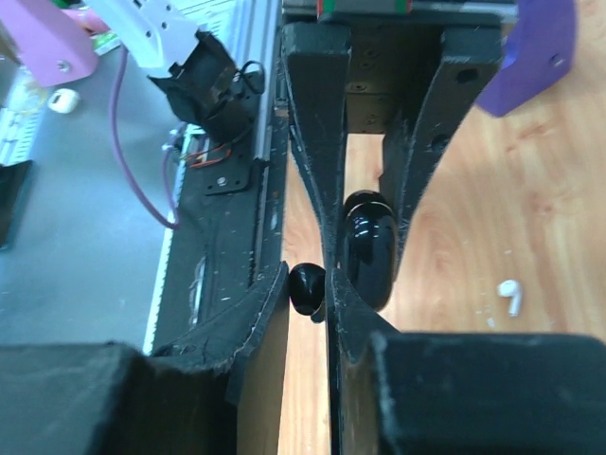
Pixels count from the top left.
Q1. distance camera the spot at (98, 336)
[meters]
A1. 0.512

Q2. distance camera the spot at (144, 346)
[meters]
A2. 0.481

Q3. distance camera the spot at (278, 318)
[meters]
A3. 0.093

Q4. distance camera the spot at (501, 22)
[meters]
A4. 0.127

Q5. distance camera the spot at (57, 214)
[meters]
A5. 0.638

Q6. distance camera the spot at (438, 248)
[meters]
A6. 0.404

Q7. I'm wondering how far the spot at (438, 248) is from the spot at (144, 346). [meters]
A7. 0.350

